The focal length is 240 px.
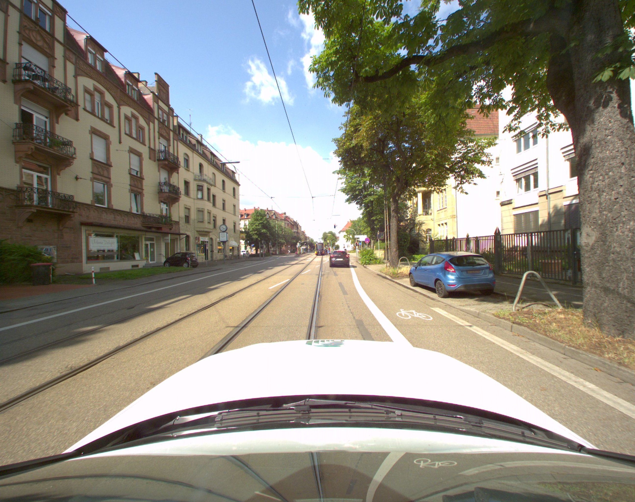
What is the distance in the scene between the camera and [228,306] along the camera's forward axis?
22.1 ft

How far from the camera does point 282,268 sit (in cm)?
2136

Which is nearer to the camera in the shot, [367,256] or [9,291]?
[9,291]

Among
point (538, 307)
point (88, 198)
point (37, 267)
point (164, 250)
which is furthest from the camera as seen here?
point (164, 250)

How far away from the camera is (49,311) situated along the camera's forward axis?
22.3ft

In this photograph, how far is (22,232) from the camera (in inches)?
539

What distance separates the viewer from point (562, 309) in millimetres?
5119

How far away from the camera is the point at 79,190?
17.0 meters

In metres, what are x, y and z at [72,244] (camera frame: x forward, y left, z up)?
(16.38, 17.20, 0.38)

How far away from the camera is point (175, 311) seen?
6.30 metres

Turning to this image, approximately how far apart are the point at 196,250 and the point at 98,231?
14192 mm

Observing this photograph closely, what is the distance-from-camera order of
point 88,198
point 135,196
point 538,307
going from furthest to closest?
point 135,196, point 88,198, point 538,307

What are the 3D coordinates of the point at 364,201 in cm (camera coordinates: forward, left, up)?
(2204, -398, 437)

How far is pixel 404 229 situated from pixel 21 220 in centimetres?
3191

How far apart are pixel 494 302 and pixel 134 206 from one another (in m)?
28.4

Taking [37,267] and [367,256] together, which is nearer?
[37,267]

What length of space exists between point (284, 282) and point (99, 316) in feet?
22.0

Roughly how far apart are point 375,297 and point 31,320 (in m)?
9.06

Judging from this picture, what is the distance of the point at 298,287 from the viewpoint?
985 centimetres

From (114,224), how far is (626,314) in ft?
89.2

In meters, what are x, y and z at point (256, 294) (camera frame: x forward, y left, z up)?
(8.46, 2.33, -1.57)

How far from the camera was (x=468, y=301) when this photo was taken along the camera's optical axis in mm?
7141
